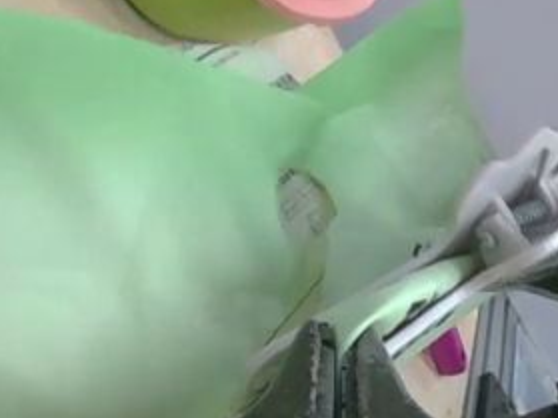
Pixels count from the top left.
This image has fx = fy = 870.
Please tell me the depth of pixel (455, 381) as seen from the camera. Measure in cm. 69.3
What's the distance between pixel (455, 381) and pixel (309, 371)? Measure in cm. 60.5
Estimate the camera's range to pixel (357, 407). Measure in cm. 10.2
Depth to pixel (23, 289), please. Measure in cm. 15.7
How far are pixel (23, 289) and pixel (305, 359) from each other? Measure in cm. 6.0
